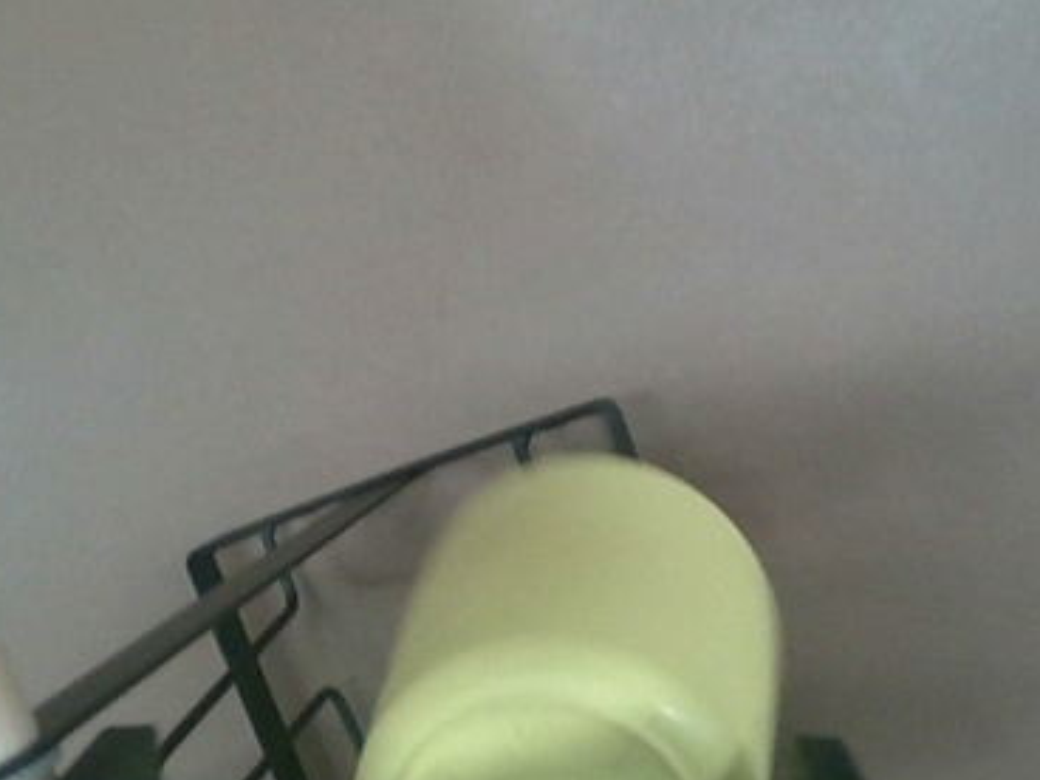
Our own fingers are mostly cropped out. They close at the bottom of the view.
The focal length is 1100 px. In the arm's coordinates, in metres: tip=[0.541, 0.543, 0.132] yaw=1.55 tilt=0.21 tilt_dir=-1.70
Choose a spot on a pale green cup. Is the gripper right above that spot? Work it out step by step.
Pale green cup: at (569, 747)
Going straight down, the gripper lands at: (483, 761)
Error right in the picture ≈ 0.018 m
Error up in the picture ≈ 0.014 m
Picture right, in the arm's axes = (cos(yaw), sin(yaw)) = (cos(1.55), sin(1.55)) = (0.021, 1.000)
Picture up, in the arm's axes = (-sin(yaw), cos(yaw)) = (-1.000, 0.021)
Move = error right * picture right + error up * picture up = 0.018 * (0.021, 1.000) + 0.014 * (-1.000, 0.021) = (-0.014, 0.018) m
Goal = tip + move = (0.541, 0.543) + (-0.014, 0.018) = (0.527, 0.561) m
Length of the move = sqrt((-0.014)^2 + 0.018^2) = 0.023 m
Lined up (within 0.02 m)? 0.023 >= 0.02, so no
